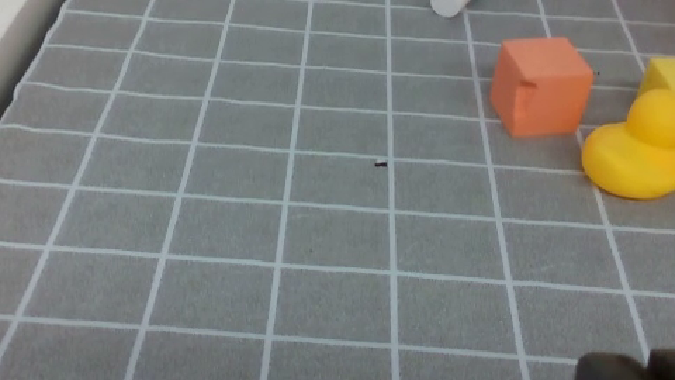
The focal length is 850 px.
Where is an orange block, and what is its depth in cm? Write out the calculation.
Position in the image: (542, 76)
Opposite edges: (492, 87), (589, 87)
Size in pixels = 589 - 492 = 97 px
Actual size ~ 5.0 cm
Depth = focal length * actual size / size in pixels = 850 * 5.0 / 97 = 43.8 cm
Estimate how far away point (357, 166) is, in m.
0.421
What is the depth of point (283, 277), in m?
0.362
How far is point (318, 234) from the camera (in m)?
0.383
